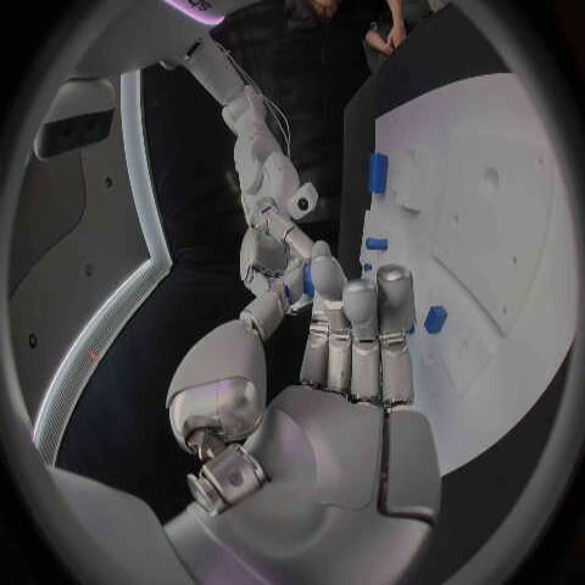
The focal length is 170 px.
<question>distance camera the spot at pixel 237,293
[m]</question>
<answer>1.128 meters</answer>
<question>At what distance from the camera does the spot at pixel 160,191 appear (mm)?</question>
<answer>1069 millimeters</answer>
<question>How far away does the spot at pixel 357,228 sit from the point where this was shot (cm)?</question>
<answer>45.6 centimeters</answer>
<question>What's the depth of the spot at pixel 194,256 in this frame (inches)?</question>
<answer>54.3 inches</answer>
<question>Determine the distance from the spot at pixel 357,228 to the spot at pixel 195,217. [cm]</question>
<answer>128.8 centimeters</answer>
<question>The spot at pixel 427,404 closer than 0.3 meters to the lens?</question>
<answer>yes</answer>
